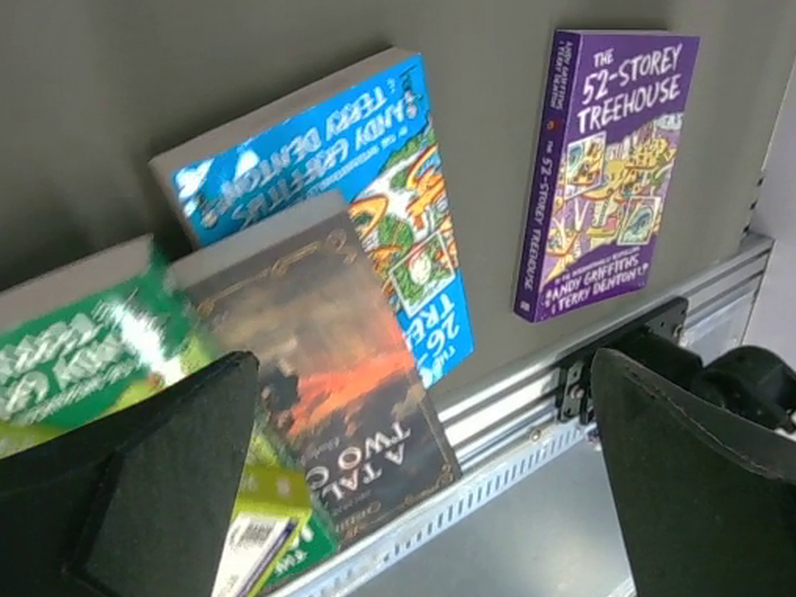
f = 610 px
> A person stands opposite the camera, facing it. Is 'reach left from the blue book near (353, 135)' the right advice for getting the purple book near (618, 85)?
yes
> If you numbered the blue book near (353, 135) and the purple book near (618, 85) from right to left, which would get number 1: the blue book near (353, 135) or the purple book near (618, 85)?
the purple book
